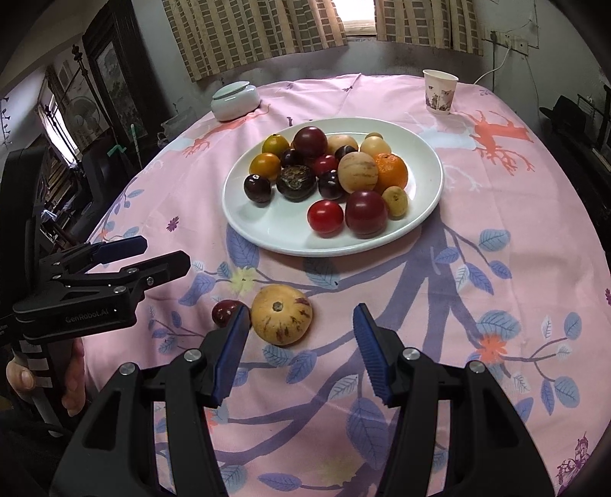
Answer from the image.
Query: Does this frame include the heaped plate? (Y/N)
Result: Y
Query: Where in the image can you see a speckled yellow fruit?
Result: 282,314
